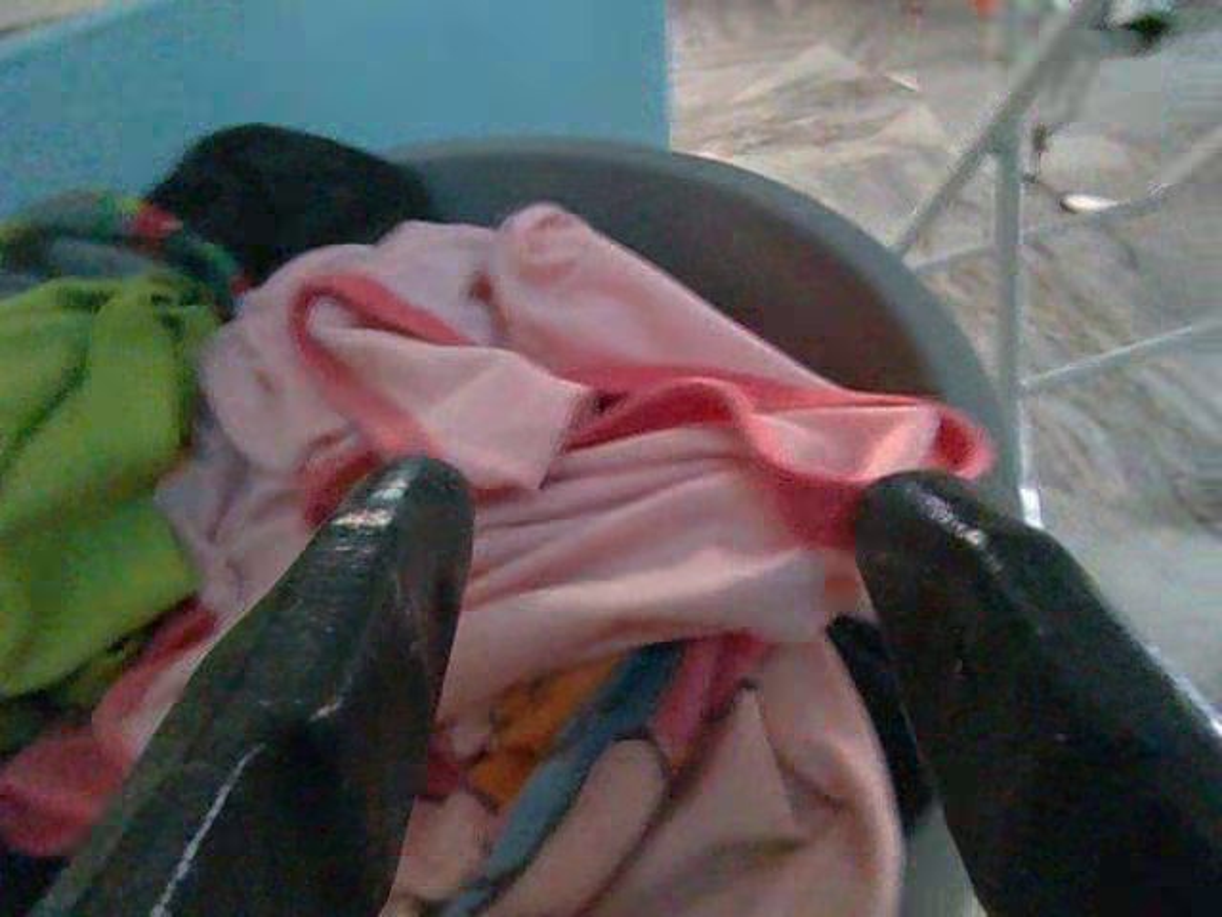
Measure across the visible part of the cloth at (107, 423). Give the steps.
Physical span ≈ 11.1 cm
Edges: (107, 281), (107, 650)
Span in the image = 650 - 281 = 369 px
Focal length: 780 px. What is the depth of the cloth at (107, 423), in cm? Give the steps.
Distance from the camera = focal length × physical span / span in the image = 780 × 11.1 / 369 = 23.5 cm
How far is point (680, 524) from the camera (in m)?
0.14
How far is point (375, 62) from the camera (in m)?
0.31
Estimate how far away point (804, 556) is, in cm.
11.6
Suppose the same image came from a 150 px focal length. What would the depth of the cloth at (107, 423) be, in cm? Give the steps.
Distance from the camera = focal length × physical span / span in the image = 150 × 11.1 / 369 = 4.5 cm
